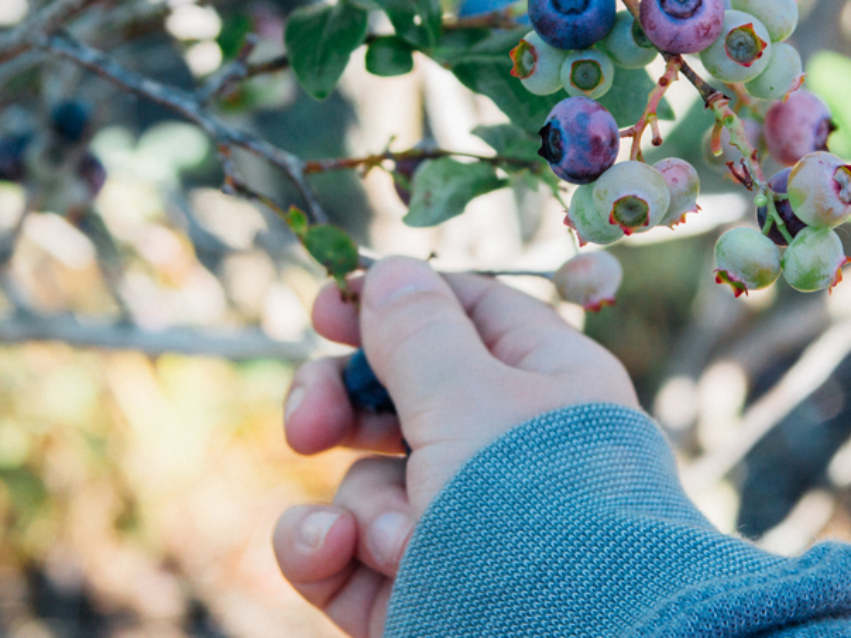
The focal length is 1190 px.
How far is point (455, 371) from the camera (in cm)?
24.9
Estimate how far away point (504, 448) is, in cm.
23.9
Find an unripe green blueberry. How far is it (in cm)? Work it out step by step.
Location: (823, 189)
Edge pixels: (807, 153), (837, 225)
Apparent size = sqrt((837 - 807)^2 + (225 - 153)^2) = 78 px
Actual size: about 1.2 cm
Distance from the camera = focal length * actual size / apparent size = 1190 * 1.2 / 78 = 18.3 cm
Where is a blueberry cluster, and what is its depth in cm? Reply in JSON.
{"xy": [675, 184], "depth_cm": 19.0}
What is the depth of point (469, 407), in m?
0.245
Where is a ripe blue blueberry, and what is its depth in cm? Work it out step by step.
Location: (572, 6)
Edge pixels: (527, 4), (613, 7)
Apparent size = sqrt((613 - 527)^2 + (7 - 4)^2) = 86 px
Actual size: about 1.3 cm
Distance from the camera = focal length * actual size / apparent size = 1190 * 1.3 / 86 = 18.0 cm
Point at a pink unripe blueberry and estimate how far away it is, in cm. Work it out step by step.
Location: (682, 11)
Edge pixels: (640, 11), (726, 11)
Apparent size = 726 - 640 = 86 px
Actual size: about 1.3 cm
Distance from the camera = focal length * actual size / apparent size = 1190 * 1.3 / 86 = 18.0 cm
